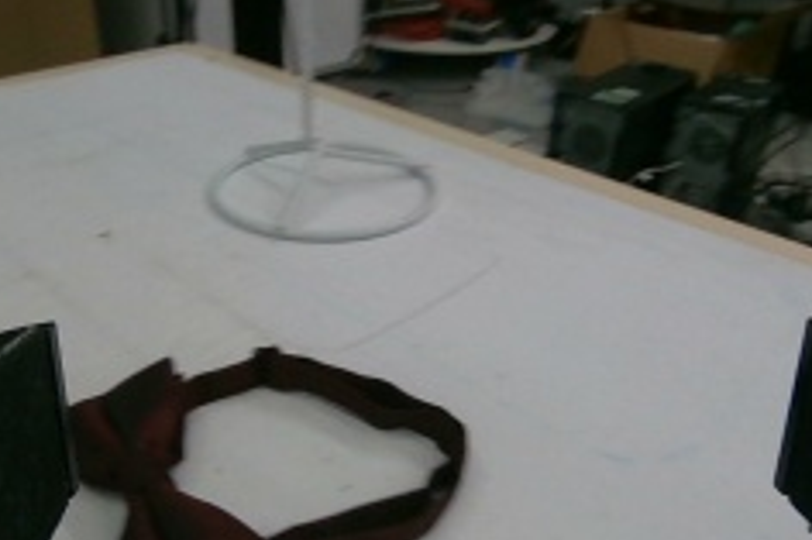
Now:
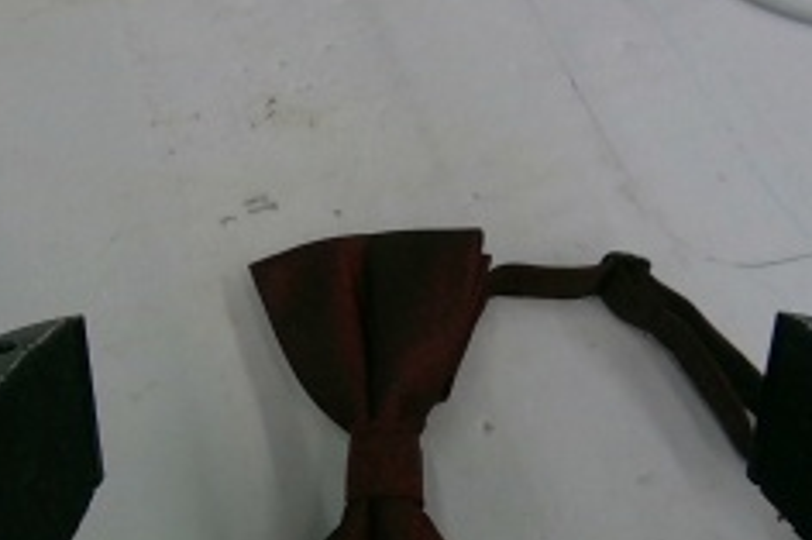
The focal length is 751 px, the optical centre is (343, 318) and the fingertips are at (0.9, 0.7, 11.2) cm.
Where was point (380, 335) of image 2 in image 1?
[124, 430]
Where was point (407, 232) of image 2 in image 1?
[126, 381]
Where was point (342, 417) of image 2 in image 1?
[115, 479]
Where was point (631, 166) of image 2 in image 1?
[261, 325]
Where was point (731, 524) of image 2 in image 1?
[387, 462]
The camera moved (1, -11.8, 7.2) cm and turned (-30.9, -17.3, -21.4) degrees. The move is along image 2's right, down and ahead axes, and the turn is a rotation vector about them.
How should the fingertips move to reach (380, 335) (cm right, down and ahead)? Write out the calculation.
Match in image 1: (124, 430)
Lens distortion: small
Corrected for the turn = (124, 430) rotated by (30.9, 17.3, 21.4) degrees = (401, -32)
Parallax in y = -32 − 335 = -367 px
Pixels from centre = -32 − 318 = -350 px
Depth = (focal length × move down − pixels from centre × move ahead) / parallax = (751 × (-11.8) − (-350) × 7.2) / (-367) = (-8861.8 − (-2520)) / (-367) = -6341.8 / (-367) = 17.3 cm
Right of the camera = (x − centre x) × depth / focal length = (380 − 343) × 17.3 / 751 = 0.9 cm
Down from the camera = (y − centre y) × depth / focal length = (335 − 318) × 17.3 / 751 = 0.4 cm
Offset = (right, down, depth) − fingertips = (0.9, 0.4, 17.3) − (0.9, 0.7, 11.2) = (0.0, -0.3, 6.1) cm
Would the fingertips close on that exact spot? no
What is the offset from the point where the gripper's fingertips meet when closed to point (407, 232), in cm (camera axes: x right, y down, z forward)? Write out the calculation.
Match in image 1: (126, 381)
Lens distortion: small
Corrected for the turn = (126, 381) rotated by (30.9, 17.3, 21.4) degrees = (420, -88)
Parallax in y = -88 − 232 = -320 px
Pixels from centre = -88 − 318 = -406 px
Depth = (focal length × move down − pixels from centre × move ahead) / parallax = (751 × (-11.8) − (-406) × 7.2) / (-320) = (-8861.8 − (-2923.2)) / (-320) = -5938.6 / (-320) = 18.6 cm
Right of the camera = (x − centre x) × depth / focal length = (407 − 343) × 18.6 / 751 = 1.6 cm
Down from the camera = (y − centre y) × depth / focal length = (232 − 318) × 18.6 / 751 = -2.1 cm
Offset = (right, down, depth) − fingertips = (1.6, -2.1, 18.6) − (0.9, 0.7, 11.2) = (0.7, -2.8, 7.4) cm
Would the fingertips close on that exact spot? no
